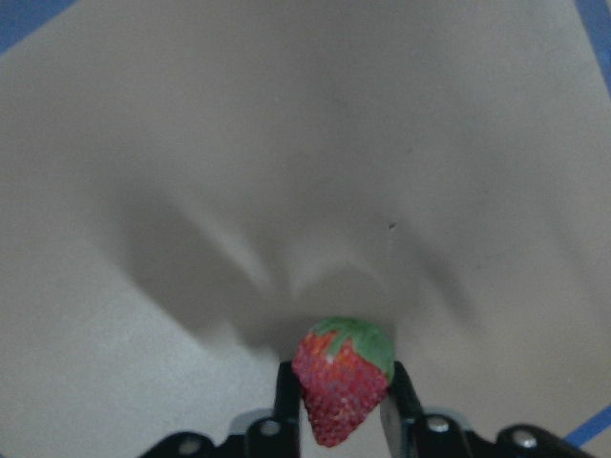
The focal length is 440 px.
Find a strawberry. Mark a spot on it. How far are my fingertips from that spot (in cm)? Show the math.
Where the fingertips would meet: at (340, 390), depth ~ 16.0 cm
Strawberry: at (345, 358), depth ~ 13.7 cm
Forward = object depth - fingertip depth = 13.7 - 16.0 = -2.3 cm
Right of the fingertips ~ 0.0 cm
Down from the fingertips ~ -1.8 cm
Straight-line distance = sqrt(forward**2 + right**2 + down**2) = sqrt((-2.3)**2 + 0.0**2 + (-1.8)**2) = 2.9 cm
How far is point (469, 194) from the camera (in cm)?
14.9
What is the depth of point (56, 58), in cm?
11.9
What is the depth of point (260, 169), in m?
0.14
